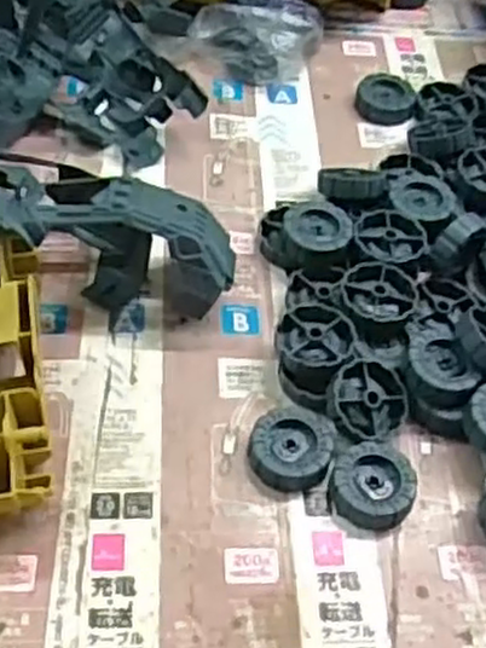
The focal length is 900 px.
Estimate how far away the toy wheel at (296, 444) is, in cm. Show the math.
Edge pixels: (246, 448), (335, 448)
Physical size ~ 4.1 cm
Size in pixels = 335 - 246 = 89 px
Depth = focal length * physical size / size in pixels = 900 * 4.1 / 89 = 41.5 cm
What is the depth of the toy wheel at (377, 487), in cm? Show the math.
Edge pixels: (327, 485), (417, 485)
Physical size ~ 4.1 cm
Size in pixels = 417 - 327 = 90 px
Depth = focal length * physical size / size in pixels = 900 * 4.1 / 90 = 41.0 cm
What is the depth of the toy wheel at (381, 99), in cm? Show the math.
Edge pixels: (354, 99), (416, 99)
Physical size ~ 4.1 cm
Size in pixels = 416 - 354 = 62 px
Depth = focal length * physical size / size in pixels = 900 * 4.1 / 62 = 59.5 cm
